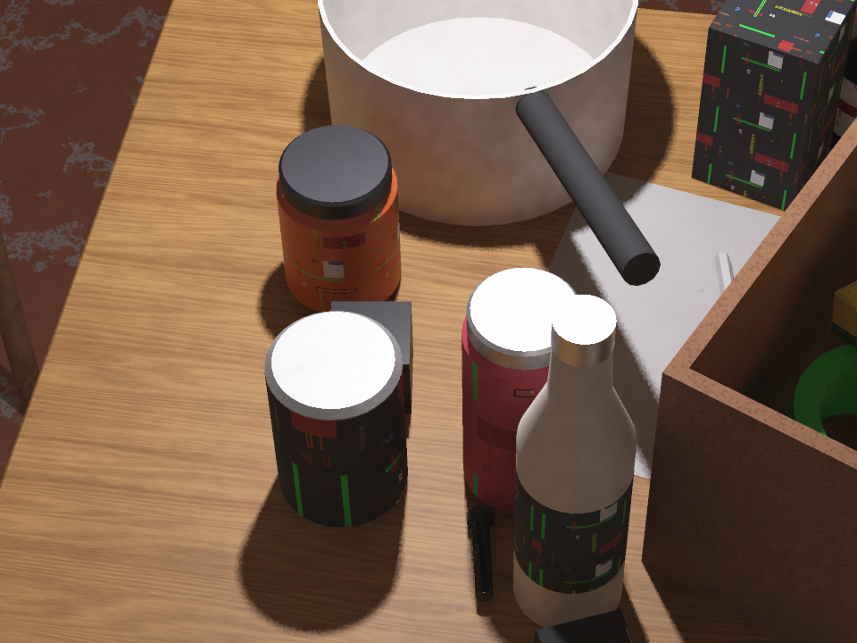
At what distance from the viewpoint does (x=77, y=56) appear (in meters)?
2.580

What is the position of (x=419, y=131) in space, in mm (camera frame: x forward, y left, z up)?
(1240, 6, 115)

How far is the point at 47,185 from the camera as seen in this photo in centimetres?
244.0

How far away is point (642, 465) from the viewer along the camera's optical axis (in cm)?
117.8

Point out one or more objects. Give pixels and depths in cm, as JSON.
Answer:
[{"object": "bolt", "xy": [481, 550], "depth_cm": 113.0}, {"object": "box", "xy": [770, 95], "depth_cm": 123.5}]

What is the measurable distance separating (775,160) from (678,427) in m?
0.302

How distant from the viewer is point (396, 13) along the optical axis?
4.565 ft

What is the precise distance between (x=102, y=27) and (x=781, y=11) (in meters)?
1.535

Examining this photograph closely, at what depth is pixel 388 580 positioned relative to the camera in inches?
44.60

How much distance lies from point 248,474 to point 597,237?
0.805 ft

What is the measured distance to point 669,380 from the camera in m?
1.007

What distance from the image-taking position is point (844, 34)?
123.9 centimetres

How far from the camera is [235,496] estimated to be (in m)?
1.170

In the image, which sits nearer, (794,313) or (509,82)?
(794,313)

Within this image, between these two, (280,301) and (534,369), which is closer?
(534,369)

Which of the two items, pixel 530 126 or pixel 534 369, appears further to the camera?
pixel 530 126

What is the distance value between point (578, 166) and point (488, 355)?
151mm

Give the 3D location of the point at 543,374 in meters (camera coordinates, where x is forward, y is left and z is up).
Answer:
(1.059, -0.059, -0.027)
